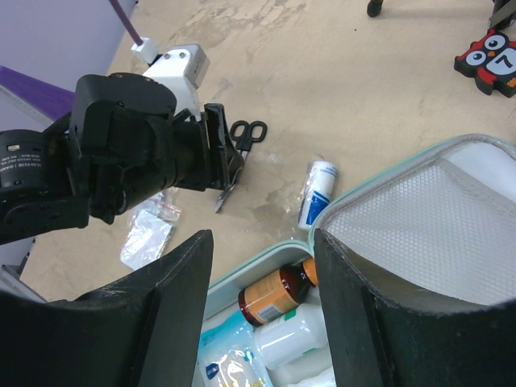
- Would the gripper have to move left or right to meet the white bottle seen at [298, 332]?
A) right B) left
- A
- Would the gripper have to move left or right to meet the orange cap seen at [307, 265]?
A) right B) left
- A
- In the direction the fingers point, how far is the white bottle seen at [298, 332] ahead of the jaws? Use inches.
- 0.6 in
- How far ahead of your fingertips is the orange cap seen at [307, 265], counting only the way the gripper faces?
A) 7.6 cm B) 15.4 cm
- A
